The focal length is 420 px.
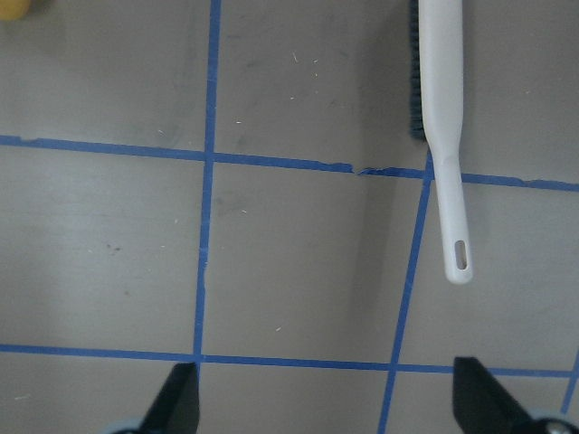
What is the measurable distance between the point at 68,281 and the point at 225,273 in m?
0.174

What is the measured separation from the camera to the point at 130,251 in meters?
0.460

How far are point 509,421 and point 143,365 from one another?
467mm

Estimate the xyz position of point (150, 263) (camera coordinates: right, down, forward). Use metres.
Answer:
(-0.155, 0.050, 0.465)

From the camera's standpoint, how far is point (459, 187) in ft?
1.297

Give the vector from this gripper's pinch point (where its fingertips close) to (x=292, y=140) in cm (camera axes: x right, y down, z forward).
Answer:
(-1.0, -13.9, 28.0)

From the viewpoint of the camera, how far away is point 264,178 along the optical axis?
0.448 m

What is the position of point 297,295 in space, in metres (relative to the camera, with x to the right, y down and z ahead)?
(0.007, 0.089, 0.484)

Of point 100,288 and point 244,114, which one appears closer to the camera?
point 244,114

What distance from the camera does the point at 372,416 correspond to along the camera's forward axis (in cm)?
53.2

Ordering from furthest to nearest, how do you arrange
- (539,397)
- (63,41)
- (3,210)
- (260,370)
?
(539,397)
(260,370)
(3,210)
(63,41)

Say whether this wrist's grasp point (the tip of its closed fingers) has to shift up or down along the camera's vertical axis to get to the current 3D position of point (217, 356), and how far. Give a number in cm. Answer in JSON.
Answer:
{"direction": "down", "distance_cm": 10.6}

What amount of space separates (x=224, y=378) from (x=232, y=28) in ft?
1.285

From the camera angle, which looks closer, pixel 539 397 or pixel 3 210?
pixel 3 210

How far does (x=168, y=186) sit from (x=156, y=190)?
0.046 ft

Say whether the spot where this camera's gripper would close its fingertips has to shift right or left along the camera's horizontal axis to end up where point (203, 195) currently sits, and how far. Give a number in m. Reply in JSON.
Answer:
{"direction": "left", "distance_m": 0.106}

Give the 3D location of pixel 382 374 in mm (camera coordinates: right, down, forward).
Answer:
(113, 193, 517)

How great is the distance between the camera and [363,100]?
43.4cm

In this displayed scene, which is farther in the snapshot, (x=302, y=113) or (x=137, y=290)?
(x=137, y=290)

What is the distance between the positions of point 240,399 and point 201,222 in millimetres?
227

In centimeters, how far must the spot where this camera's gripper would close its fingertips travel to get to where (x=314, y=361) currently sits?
36.5

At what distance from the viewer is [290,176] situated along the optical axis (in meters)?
0.449

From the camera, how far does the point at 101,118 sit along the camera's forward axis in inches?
16.70

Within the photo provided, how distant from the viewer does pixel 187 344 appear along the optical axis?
0.492 m

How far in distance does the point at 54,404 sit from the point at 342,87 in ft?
1.631

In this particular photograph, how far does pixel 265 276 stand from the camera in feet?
1.562

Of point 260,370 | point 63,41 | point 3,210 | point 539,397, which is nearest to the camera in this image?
point 63,41
